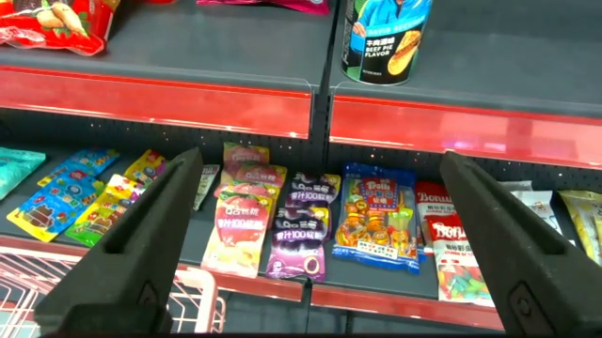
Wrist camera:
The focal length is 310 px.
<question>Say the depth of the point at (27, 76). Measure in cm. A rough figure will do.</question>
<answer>approximately 29 cm</answer>
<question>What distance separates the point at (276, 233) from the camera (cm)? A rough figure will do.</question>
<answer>approximately 61 cm</answer>
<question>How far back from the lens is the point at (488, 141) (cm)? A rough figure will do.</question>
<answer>approximately 25 cm</answer>
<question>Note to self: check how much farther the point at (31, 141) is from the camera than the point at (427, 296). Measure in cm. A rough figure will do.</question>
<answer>approximately 24 cm</answer>
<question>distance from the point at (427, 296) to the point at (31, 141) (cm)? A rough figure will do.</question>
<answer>approximately 100 cm</answer>
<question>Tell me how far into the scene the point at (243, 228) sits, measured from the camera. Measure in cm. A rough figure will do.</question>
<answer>approximately 60 cm</answer>
